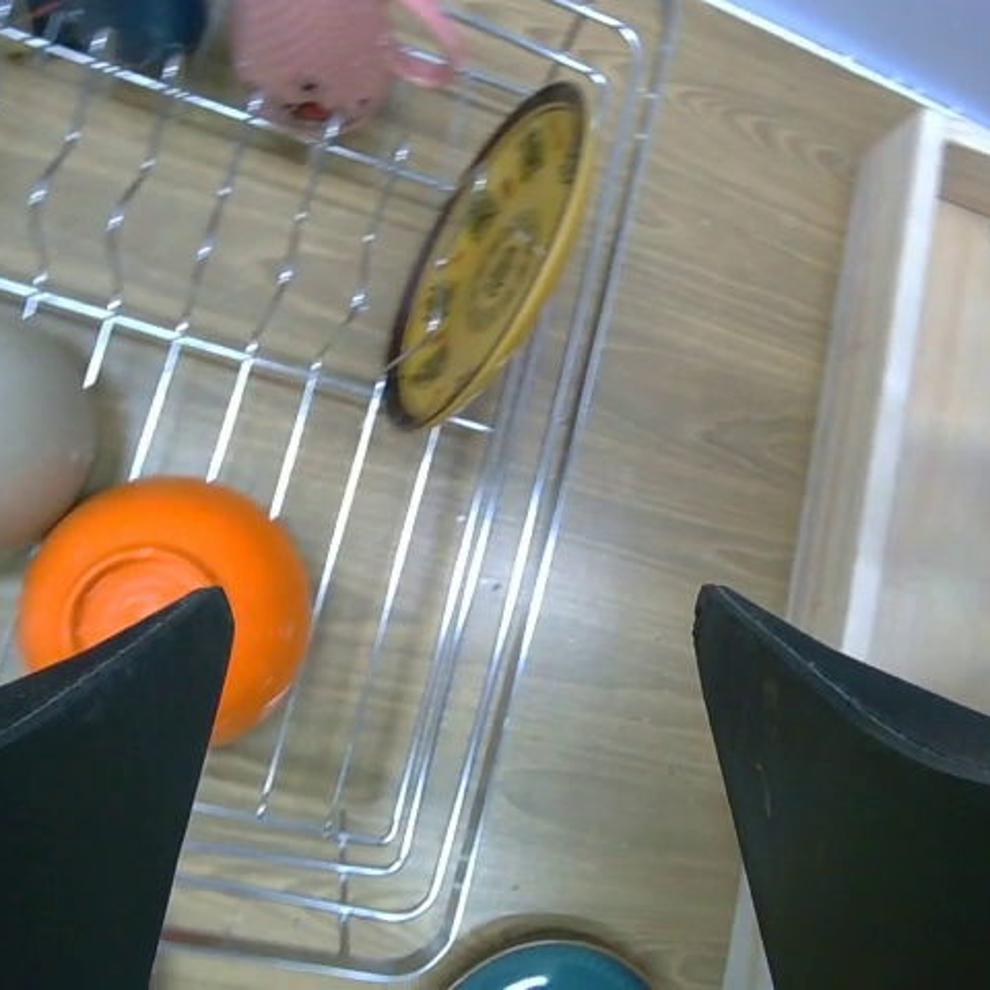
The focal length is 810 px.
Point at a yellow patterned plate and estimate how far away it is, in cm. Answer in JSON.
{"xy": [489, 267], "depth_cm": 31.7}
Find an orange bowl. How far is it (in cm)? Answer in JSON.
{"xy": [149, 541], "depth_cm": 30.1}
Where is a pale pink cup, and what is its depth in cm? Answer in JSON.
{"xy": [324, 60], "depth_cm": 32.7}
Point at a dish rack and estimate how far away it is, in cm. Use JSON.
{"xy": [219, 258], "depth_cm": 38.8}
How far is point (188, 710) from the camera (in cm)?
12.9
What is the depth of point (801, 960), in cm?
10.0
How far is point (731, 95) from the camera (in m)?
0.459
